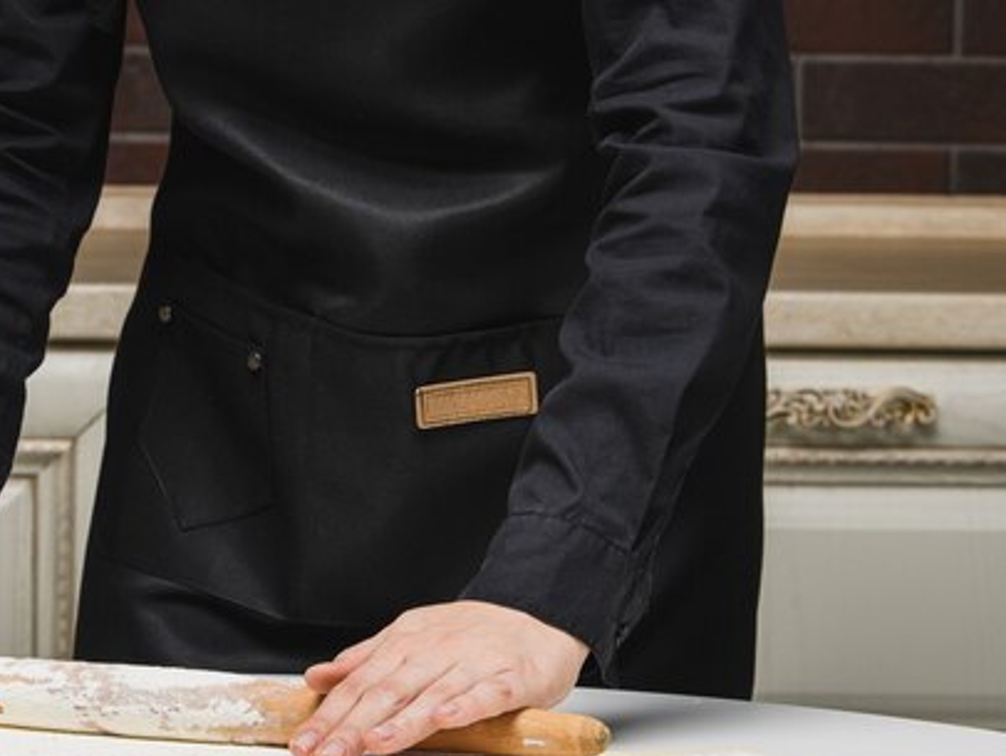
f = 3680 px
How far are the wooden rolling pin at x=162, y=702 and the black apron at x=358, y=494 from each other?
Around 0.40 metres.
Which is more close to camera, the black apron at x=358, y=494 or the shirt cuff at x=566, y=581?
The shirt cuff.
